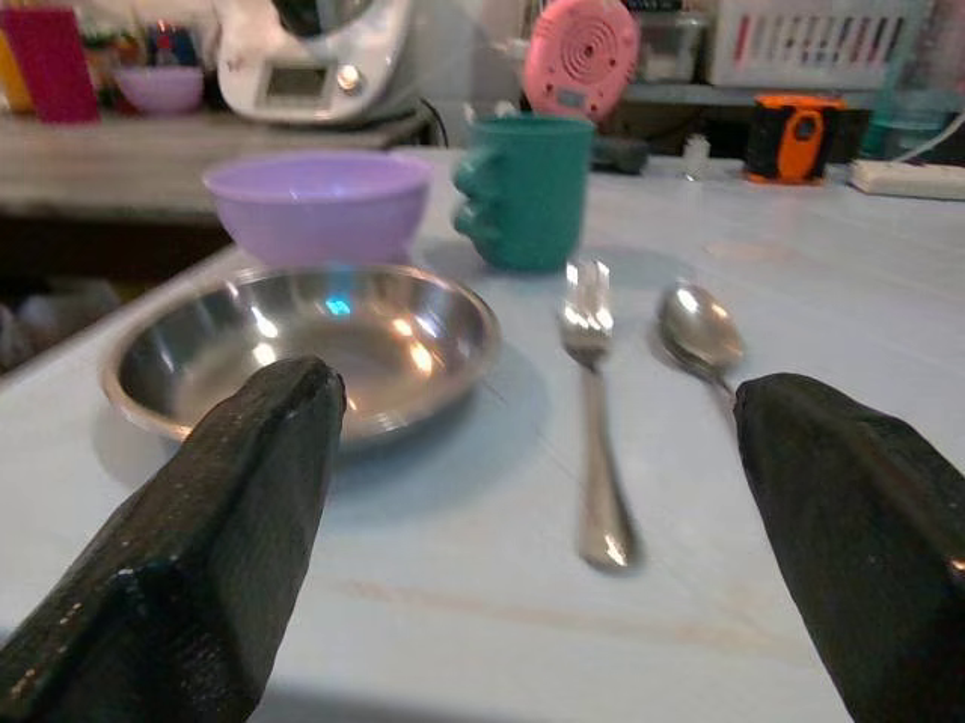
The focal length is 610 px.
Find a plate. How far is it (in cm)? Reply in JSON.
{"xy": [407, 335], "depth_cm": 29.9}
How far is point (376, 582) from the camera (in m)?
0.179
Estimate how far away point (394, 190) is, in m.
0.343
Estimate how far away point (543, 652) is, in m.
0.160
